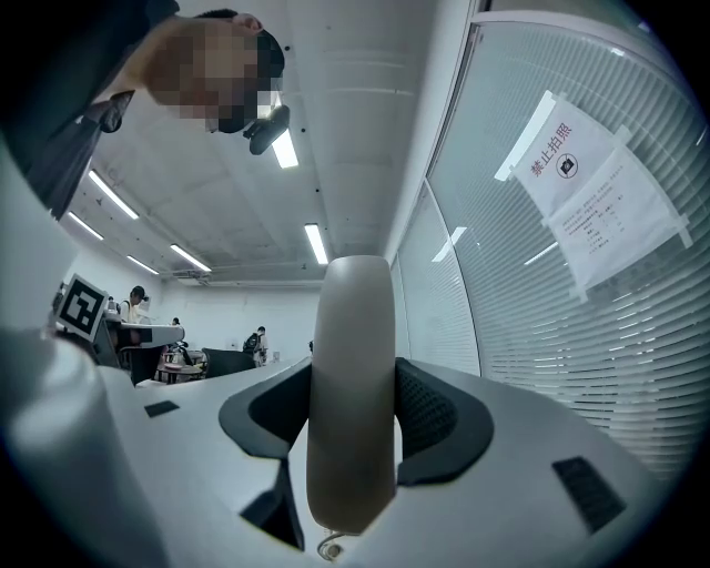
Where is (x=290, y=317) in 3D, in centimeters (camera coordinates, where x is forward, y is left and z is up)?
(426.0, 175.2, -106.3)

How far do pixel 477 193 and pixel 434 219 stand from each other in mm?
478

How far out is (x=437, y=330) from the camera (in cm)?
109.3

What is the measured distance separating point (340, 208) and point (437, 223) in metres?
2.316

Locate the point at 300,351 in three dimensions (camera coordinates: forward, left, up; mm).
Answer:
(3956, 1410, -1861)

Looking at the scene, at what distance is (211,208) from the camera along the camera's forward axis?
2725mm

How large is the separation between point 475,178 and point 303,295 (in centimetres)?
446.6

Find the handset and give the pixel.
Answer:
(352, 388)

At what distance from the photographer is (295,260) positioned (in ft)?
15.039

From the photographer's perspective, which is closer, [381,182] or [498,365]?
[498,365]

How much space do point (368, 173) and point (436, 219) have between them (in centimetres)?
176.3

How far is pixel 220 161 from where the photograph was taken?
1.908 metres

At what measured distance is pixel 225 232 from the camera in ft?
11.345

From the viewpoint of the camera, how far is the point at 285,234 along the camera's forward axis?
3766mm

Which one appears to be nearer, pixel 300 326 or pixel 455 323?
pixel 455 323

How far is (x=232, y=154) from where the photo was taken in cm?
186.3

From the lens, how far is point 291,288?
456.4 cm

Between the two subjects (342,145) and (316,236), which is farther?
(316,236)
